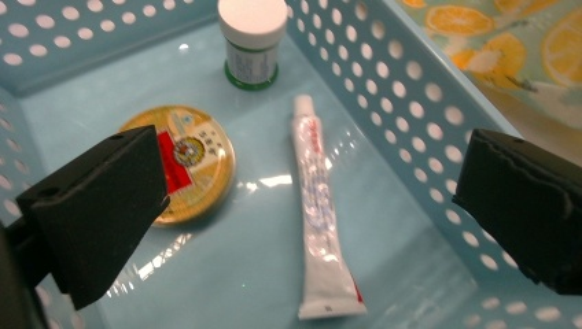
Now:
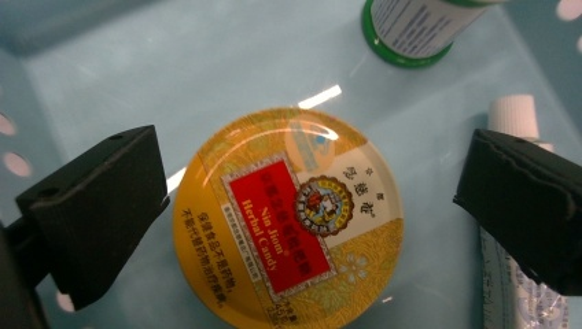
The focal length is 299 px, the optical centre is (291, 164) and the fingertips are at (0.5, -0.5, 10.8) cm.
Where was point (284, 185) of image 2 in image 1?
[167, 143]
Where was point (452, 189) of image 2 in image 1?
[280, 151]
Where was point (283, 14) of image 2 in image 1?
[179, 67]
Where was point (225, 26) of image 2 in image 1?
[145, 75]
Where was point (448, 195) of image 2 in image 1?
[278, 155]
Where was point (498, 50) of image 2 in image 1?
[305, 78]
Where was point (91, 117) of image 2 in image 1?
[60, 129]
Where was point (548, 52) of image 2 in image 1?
[327, 77]
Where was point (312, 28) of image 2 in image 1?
[196, 74]
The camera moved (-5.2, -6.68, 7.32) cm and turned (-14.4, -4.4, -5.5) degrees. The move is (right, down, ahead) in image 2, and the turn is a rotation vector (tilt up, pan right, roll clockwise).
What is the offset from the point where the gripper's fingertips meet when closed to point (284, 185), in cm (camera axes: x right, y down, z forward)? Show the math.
Match in image 1: (167, 143)
Lens distortion: small
Without the rotation = (167, 143) rotated by (14.4, 4.4, 5.5) degrees = (193, 55)
Shift in y = 55 − 185 = -130 px
Pixels from centre = 55 − 164 = -109 px
Depth = (focal length × move down − pixels from centre × move ahead) / shift = (299 × (-6.68) − (-109) × 7.32) / (-130) = (-1997.32 − (-797.88)) / (-130) = -1199.44 / (-130) = 9.2 cm
Right of the camera = (x − centre x) × depth / focal length = (284 − 291) × 9.2 / 299 = -0.2 cm
Down from the camera = (y − centre y) × depth / focal length = (185 − 164) × 9.2 / 299 = 0.6 cm
Offset = (right, down, depth) − fingertips = (-0.2, 0.6, 9.2) − (0.5, -0.5, 10.8) = (-0.7, 1.1, -1.6) cm
Between the fingers? yes
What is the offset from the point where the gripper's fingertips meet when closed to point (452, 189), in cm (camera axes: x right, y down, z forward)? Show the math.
Match in image 1: (280, 151)
Lens distortion: small
Without the rotation = (280, 151) rotated by (14.4, 4.4, 5.5) degrees = (308, 73)
Shift in x = 308 − 452 = -144 px
Pixels from centre = 308 − 291 = 17 px
Depth = (focal length × move right − pixels from centre × move ahead) / shift = (299 × (-5.2) − 17 × 7.32) / (-144) = (-1554.8 − 124.44) / (-144) = -1679.24 / (-144) = 11.7 cm
Right of the camera = (x − centre x) × depth / focal length = (452 − 291) × 11.7 / 299 = 6.3 cm
Down from the camera = (y − centre y) × depth / focal length = (189 − 164) × 11.7 / 299 = 1.0 cm
Offset = (right, down, depth) − fingertips = (6.3, 1.0, 11.7) − (0.5, -0.5, 10.8) = (5.8, 1.5, 0.9) cm
Between the fingers? no
